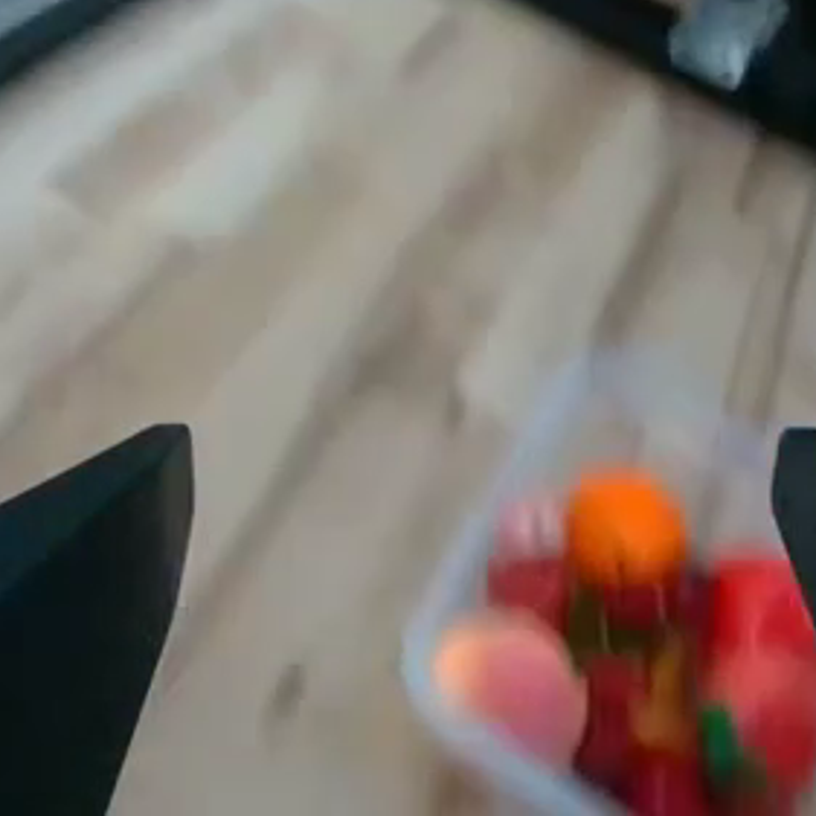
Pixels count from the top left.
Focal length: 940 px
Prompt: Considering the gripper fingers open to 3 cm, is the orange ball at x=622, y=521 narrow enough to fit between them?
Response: No

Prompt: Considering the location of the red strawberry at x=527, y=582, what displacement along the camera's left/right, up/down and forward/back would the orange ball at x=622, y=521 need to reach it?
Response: Left by 3.9 cm / down by 1.9 cm / back by 1.5 cm

